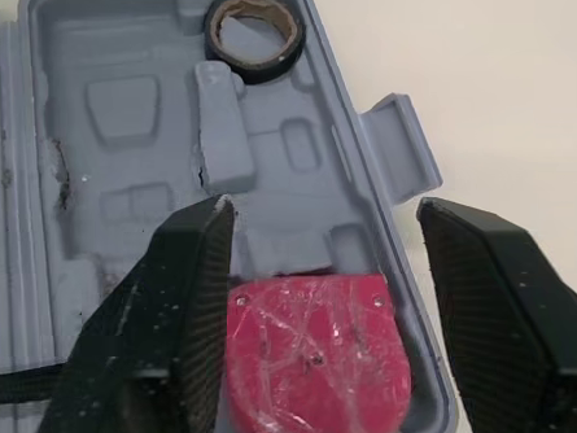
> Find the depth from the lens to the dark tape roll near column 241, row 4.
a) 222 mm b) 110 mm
a
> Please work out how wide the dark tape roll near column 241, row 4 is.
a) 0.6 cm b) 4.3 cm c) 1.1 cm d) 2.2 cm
b
